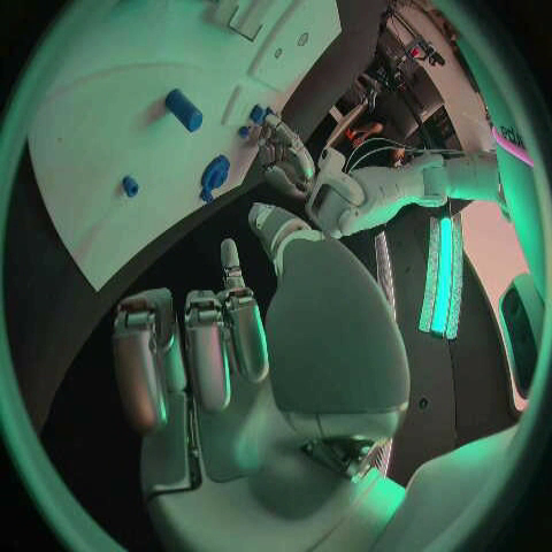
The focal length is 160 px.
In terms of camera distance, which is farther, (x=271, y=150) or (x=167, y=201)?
(x=271, y=150)

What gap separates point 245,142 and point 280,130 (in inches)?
3.01

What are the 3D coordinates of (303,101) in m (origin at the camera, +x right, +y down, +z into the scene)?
(0.078, -0.353, 0.297)

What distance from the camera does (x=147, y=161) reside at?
0.116m

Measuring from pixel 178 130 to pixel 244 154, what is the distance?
0.203m

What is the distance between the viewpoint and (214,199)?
35.0 centimetres

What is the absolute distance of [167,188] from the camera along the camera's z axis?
0.573 ft

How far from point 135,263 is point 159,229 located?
0.073m

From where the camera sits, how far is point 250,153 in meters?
0.320

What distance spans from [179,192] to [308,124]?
1.742ft

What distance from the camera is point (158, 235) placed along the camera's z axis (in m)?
0.225

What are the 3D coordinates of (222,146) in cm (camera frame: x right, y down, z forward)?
(-8.3, -17.1, 21.8)

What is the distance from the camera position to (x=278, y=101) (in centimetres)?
22.7

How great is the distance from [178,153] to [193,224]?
0.213m

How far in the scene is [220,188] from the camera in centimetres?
32.8

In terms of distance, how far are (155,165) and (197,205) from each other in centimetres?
16.0

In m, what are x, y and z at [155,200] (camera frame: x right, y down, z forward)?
(-0.160, -0.082, 0.169)

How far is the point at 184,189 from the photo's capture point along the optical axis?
214 millimetres

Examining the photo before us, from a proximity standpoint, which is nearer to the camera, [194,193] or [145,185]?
[145,185]

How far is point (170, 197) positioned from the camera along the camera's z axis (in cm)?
19.5

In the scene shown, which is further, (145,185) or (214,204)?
(214,204)

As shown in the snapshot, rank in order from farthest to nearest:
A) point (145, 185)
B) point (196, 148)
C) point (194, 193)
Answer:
point (194, 193) > point (196, 148) > point (145, 185)

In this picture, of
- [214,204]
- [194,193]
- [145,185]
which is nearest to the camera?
[145,185]
